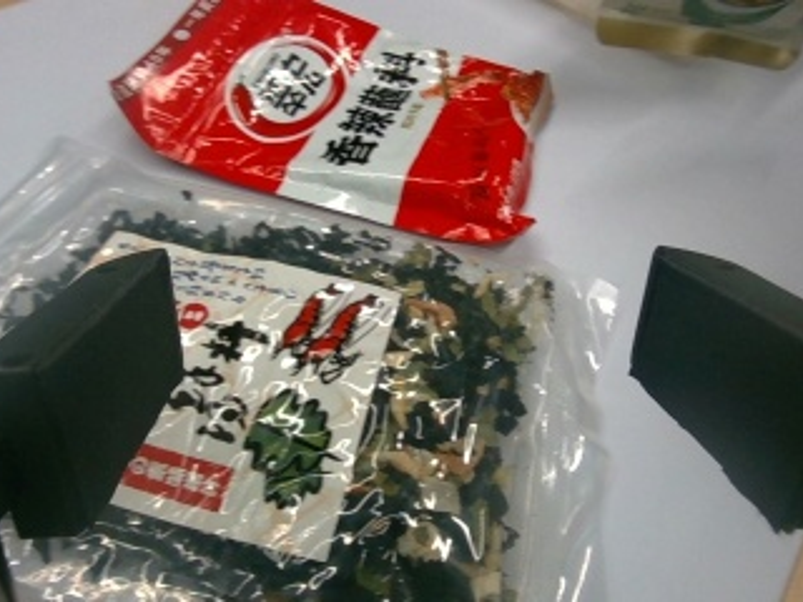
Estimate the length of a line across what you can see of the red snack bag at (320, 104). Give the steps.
Actual size ≈ 20.9 cm
Edge pixels: (146, 57), (531, 162)
Size in pixels = √((531 - 146)² + (162 - 57)²) = 399 px
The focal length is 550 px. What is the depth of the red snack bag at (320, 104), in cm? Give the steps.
Depth = focal length × actual size / size in pixels = 550 × 20.9 / 399 = 28.8 cm
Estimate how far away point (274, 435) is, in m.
0.169
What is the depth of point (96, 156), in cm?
27.2
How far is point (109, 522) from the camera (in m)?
0.157
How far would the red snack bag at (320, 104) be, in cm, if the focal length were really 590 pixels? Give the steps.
Depth = focal length × actual size / size in pixels = 590 × 20.9 / 399 = 30.9 cm
